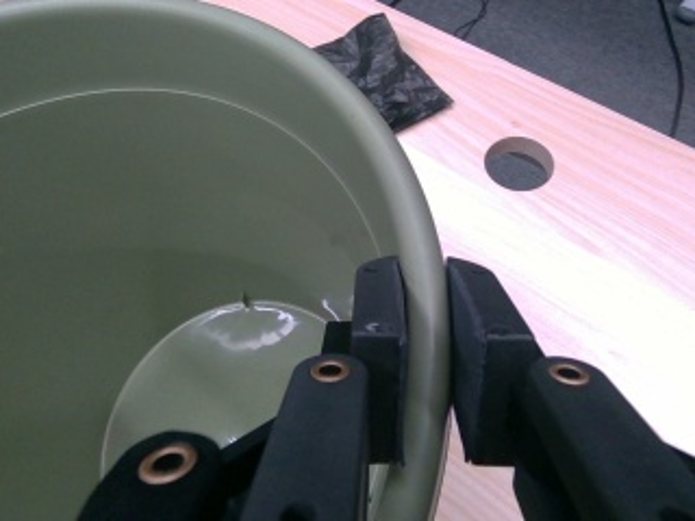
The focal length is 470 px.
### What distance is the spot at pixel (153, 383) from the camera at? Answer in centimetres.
22.0 cm

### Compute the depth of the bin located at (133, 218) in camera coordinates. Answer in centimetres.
20.4 cm

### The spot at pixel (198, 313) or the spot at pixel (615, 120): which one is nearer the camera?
the spot at pixel (198, 313)

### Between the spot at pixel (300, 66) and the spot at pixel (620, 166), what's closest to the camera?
the spot at pixel (300, 66)

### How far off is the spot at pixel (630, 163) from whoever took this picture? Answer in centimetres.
33.0 cm

